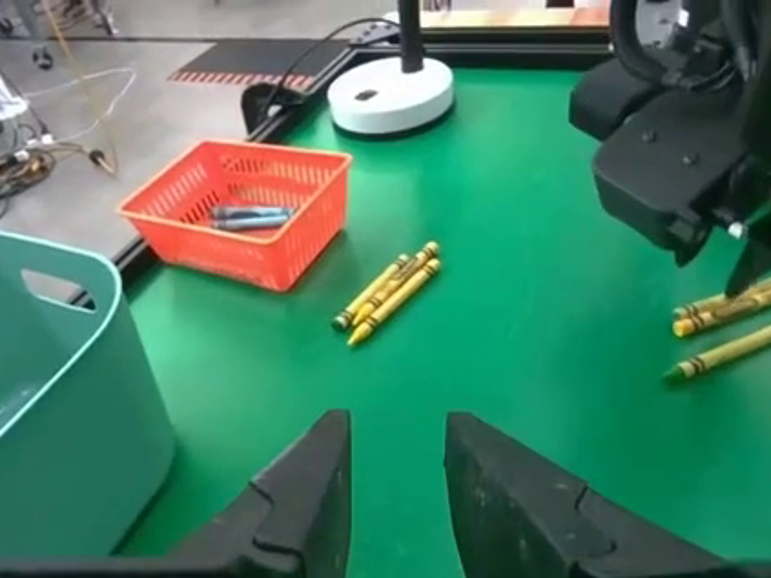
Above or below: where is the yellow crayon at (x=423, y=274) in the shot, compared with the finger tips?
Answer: above
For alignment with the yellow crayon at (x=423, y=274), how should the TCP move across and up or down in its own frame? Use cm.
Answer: 4cm right, 4cm down
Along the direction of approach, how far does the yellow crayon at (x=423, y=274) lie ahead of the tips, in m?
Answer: 0.30m
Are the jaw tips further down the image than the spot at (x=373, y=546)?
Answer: no
